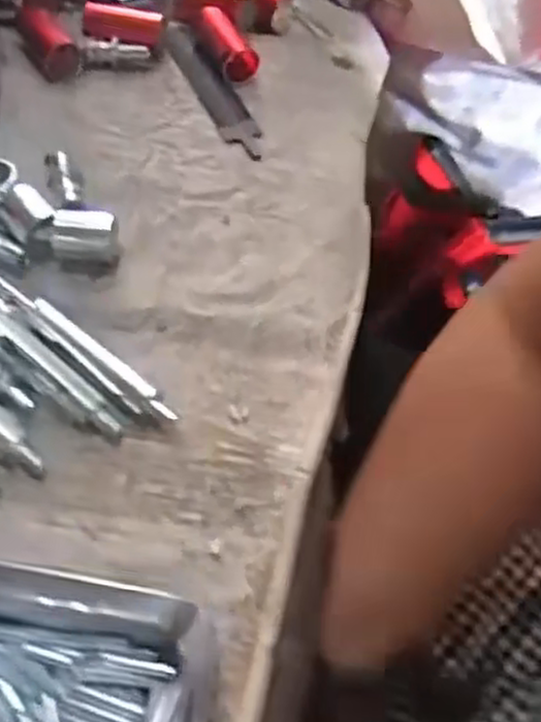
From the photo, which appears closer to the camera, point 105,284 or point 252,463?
point 252,463

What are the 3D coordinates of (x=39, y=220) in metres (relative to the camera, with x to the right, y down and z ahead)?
(-0.134, -0.082, 0.430)

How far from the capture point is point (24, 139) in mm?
498

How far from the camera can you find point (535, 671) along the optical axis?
1.603 ft

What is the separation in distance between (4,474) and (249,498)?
11.6 centimetres

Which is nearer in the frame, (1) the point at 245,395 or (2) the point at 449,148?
(1) the point at 245,395

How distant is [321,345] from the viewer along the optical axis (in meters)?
0.42

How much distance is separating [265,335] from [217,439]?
0.229ft

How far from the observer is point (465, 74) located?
28.26 inches

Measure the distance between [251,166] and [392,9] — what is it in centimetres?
24.6

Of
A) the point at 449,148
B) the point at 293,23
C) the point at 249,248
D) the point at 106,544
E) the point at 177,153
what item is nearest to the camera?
the point at 106,544

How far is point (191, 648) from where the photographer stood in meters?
0.30

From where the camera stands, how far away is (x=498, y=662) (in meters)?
0.50

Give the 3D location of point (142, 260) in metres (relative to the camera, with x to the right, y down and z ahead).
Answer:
(-0.075, -0.060, 0.443)

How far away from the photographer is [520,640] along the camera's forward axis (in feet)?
1.62

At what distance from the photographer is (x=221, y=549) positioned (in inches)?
13.79

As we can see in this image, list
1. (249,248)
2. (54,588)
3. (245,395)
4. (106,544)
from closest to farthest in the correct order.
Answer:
1. (54,588)
2. (106,544)
3. (245,395)
4. (249,248)

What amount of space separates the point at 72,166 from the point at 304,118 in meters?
0.17

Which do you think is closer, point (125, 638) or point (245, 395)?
point (125, 638)

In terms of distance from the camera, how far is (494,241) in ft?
2.46

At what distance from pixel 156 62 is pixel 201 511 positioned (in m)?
0.36

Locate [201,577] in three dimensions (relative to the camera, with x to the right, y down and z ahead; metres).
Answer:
(-0.030, 0.092, 0.345)

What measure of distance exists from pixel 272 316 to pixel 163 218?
0.10 metres
